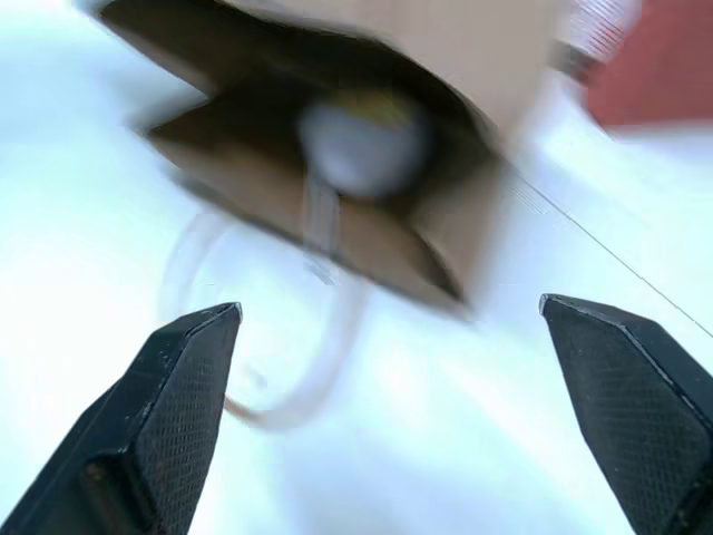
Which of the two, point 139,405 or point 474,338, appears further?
point 474,338

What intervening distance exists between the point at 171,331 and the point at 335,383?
0.132 meters

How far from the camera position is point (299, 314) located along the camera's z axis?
0.716 feet

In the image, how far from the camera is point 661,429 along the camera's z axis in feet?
0.211

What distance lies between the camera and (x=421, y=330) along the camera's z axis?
0.220 m

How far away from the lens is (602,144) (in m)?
0.328

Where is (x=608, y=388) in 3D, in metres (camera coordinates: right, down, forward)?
(0.046, 0.022, 0.077)

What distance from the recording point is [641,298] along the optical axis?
10.00 inches

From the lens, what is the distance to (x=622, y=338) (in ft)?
0.237

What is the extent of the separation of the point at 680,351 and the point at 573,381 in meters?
0.026

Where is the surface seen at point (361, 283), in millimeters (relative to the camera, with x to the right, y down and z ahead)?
(5, 9, 231)

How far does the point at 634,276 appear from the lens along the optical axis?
10.34 inches

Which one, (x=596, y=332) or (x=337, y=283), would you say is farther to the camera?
(x=337, y=283)

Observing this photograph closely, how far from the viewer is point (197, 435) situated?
75 mm

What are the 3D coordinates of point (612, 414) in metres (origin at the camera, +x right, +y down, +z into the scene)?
(0.046, 0.026, 0.076)

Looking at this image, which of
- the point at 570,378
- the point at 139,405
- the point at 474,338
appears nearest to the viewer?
the point at 139,405

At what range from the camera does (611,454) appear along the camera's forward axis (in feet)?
0.251

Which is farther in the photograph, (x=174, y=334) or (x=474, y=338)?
(x=474, y=338)

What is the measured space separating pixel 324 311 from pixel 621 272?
0.596ft

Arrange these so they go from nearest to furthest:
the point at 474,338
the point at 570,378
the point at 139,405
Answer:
the point at 139,405 < the point at 570,378 < the point at 474,338

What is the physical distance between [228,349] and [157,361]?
26 mm

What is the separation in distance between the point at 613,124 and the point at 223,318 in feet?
1.212
